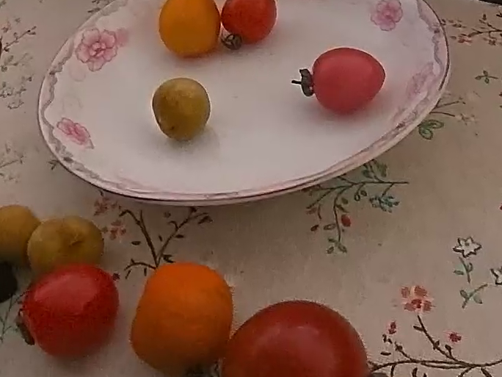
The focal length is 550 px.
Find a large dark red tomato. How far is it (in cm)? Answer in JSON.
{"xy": [293, 365], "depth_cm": 12.5}
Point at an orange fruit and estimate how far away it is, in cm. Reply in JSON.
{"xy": [183, 319], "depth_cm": 15.8}
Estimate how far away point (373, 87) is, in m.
0.217
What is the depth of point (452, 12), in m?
0.280
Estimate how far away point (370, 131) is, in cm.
21.5
